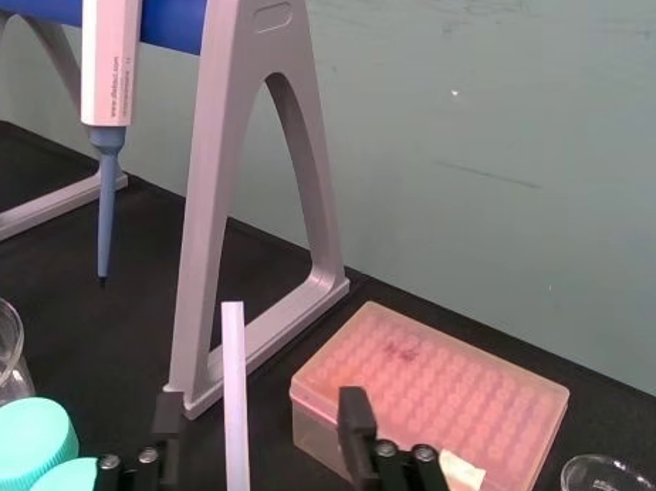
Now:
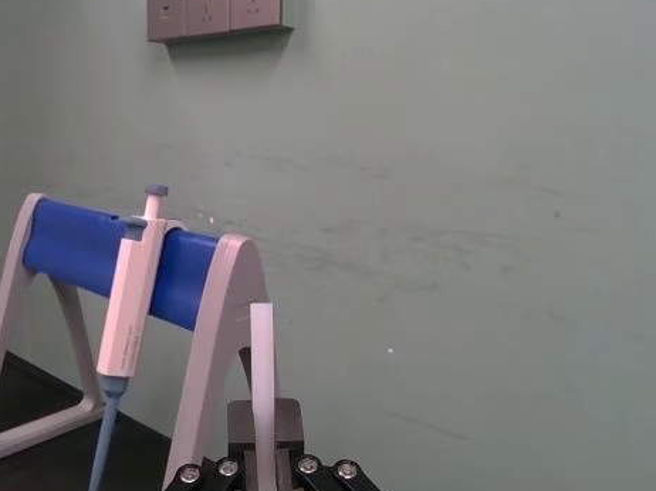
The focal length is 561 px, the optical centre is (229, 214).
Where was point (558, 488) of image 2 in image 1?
[645, 236]
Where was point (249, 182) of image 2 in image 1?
out of view
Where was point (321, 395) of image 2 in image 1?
[369, 151]
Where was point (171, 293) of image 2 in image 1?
[167, 6]
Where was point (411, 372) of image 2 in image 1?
[479, 117]
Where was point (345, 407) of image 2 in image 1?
[397, 163]
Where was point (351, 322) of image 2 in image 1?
[407, 63]
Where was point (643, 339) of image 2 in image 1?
out of view
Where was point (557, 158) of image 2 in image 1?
out of view
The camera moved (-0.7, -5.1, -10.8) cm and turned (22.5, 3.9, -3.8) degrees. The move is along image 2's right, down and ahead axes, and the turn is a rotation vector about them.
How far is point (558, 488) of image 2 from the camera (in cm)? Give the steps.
Same point in image 1: (645, 236)
Lens distortion: small
With the camera's turn undone = (645, 236) rotated by (-22.5, -3.9, 3.8) degrees = (619, 495)
Disparity in x = 619 - 558 = 61 px
Pixels from centre = 619 - 229 = 390 px
Depth = (focal length × move right - pixels from centre × move ahead) / disparity = (561 × (-0.7) - 390 × (-10.8)) / 61 = (-392.7 - (-4212)) / 61 = 3819.3 / 61 = 62.6 cm
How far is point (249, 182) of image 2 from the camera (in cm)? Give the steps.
Same point in image 1: out of view, so can't triangulate
Depth by eye ≈ 85.2 cm
